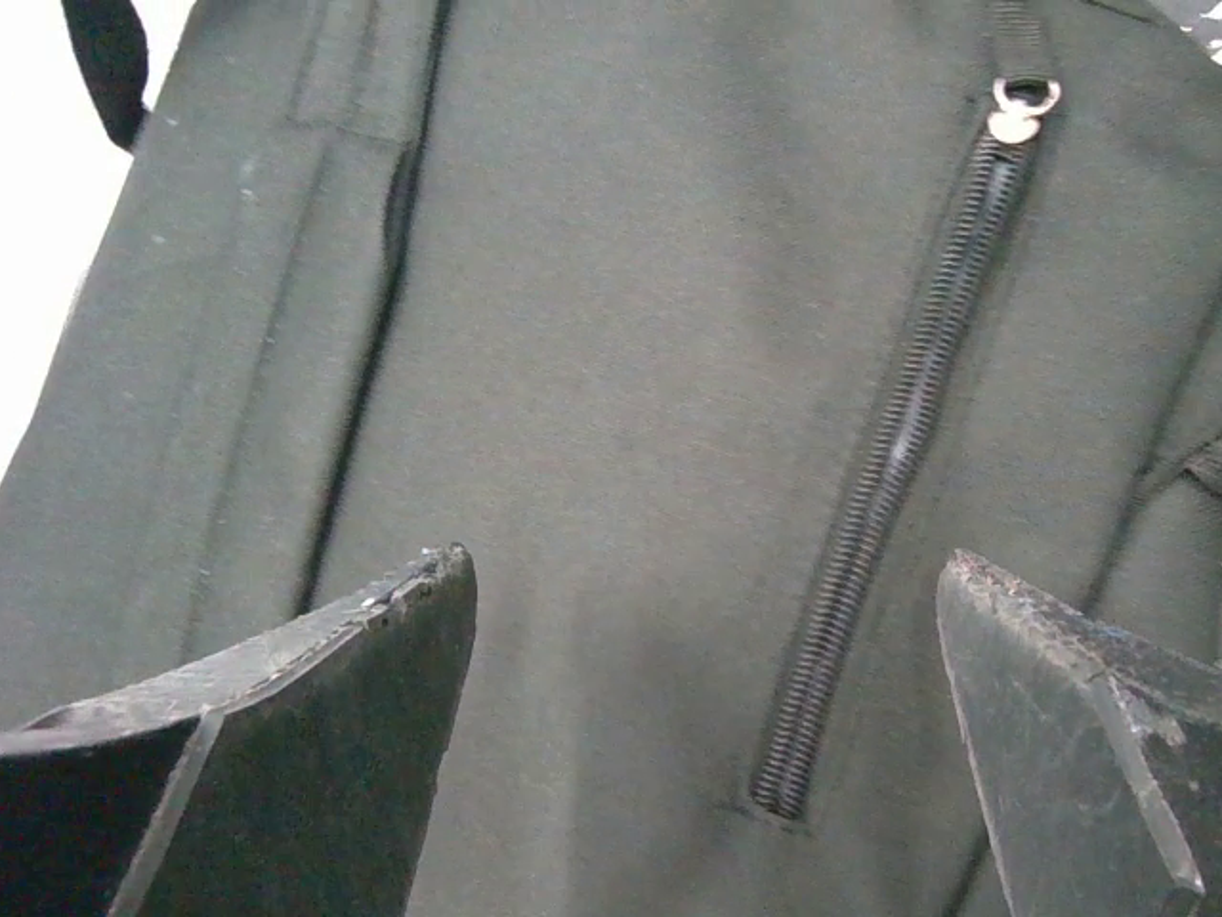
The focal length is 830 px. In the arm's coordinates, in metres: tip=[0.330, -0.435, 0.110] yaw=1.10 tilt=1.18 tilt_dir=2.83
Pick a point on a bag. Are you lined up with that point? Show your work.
Bag: pixel (724, 304)
Where the gripper would land if lowered straight down: (756, 585)
Offset right in the image ≈ -0.003 m
Offset up in the image ≈ 0.061 m
Image right, in the arm's axes = (cos(yaw), sin(yaw)) = (cos(1.10), sin(1.10)) = (0.454, 0.891)
Image up, in the arm's axes = (-sin(yaw), cos(yaw)) = (-0.891, 0.454)
Move = offset right × image right + offset up × image up = -0.003 × (0.454, 0.891) + 0.061 × (-0.891, 0.454) = (-0.056, 0.025) m
Target = tip + move = (0.330, -0.435) + (-0.056, 0.025) = (0.274, -0.410) m
Distance to move = √((-0.056)² + 0.025²) = 0.061 m
Lined up (within 0.02 m)? 0.061 ≥ 0.02, so no
